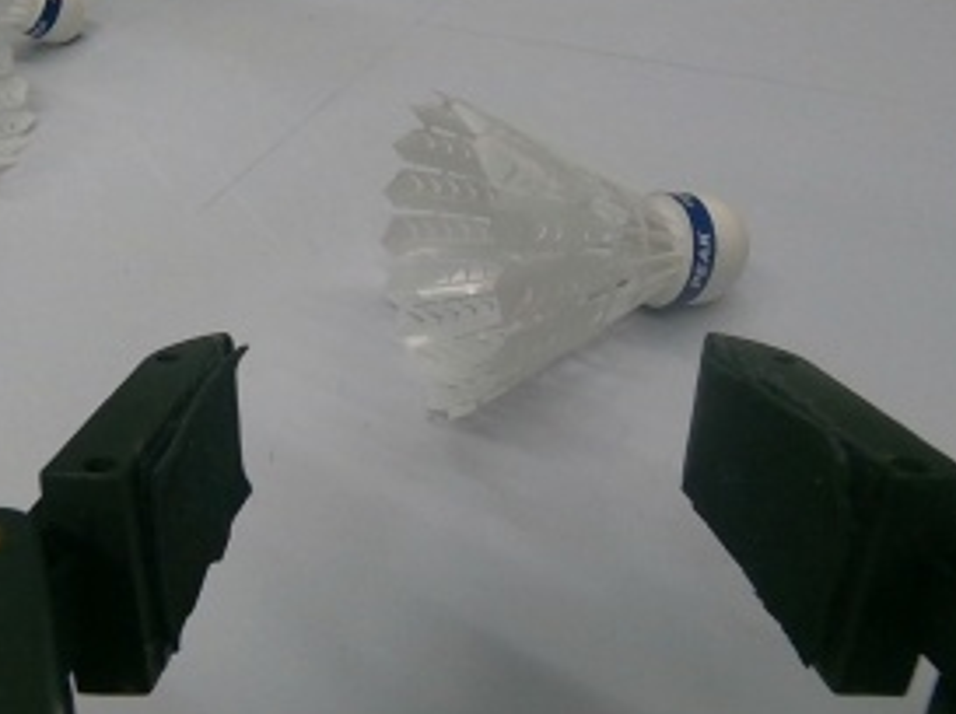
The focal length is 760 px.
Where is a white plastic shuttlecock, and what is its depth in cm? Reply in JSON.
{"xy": [534, 250], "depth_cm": 13.6}
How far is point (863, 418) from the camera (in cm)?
7.8
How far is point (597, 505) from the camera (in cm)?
14.7
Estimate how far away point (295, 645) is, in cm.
13.3
